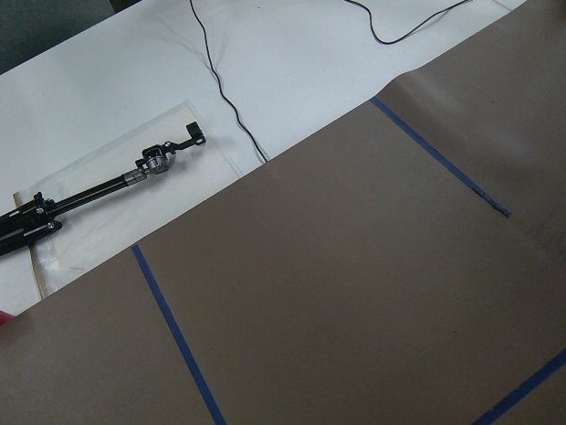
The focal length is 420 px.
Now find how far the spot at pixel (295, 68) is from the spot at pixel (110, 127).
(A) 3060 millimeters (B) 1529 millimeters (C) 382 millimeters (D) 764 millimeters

C

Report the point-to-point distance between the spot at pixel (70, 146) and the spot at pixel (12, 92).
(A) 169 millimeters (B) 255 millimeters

B

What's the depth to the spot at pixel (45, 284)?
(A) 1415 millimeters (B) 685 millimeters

B

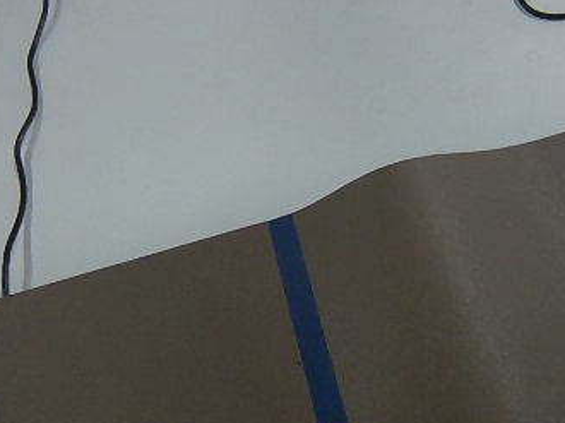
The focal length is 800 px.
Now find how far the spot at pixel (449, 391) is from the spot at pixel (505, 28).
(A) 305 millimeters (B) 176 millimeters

A

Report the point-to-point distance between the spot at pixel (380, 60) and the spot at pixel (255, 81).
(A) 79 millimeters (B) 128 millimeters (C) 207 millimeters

A

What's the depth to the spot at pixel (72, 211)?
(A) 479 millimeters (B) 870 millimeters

A

